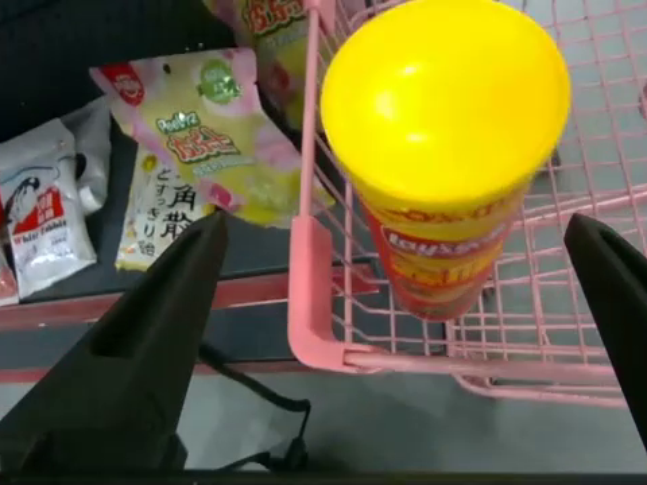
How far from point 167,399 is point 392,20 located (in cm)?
12.5

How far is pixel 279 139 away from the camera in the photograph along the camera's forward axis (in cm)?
38.7

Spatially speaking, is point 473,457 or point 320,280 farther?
point 473,457

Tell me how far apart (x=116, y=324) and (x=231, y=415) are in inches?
37.17

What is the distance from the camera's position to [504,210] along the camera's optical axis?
13.7 centimetres

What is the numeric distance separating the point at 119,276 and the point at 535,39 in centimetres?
56.7

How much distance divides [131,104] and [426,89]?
357 mm

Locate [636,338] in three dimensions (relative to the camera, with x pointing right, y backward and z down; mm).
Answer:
(66, -89, 20)

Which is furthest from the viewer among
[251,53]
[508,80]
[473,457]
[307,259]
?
[473,457]

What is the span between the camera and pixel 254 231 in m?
0.522

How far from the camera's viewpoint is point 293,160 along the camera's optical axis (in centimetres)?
41.5

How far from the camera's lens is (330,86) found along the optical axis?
139 mm

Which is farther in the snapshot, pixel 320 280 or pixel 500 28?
pixel 320 280

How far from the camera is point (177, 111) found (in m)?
0.392

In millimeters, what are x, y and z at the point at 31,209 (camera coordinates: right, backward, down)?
(-387, -629, -44)

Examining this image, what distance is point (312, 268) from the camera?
0.233 metres

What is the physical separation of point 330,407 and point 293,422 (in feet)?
0.259

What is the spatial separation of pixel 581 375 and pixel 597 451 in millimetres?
699

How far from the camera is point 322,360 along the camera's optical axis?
0.208 m

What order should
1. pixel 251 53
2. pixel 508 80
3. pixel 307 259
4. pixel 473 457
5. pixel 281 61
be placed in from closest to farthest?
pixel 508 80 → pixel 307 259 → pixel 251 53 → pixel 281 61 → pixel 473 457

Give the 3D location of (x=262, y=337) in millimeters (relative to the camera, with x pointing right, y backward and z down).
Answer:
(-125, -941, 198)

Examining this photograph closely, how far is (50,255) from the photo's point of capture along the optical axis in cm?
61.4

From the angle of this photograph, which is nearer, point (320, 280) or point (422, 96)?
point (422, 96)
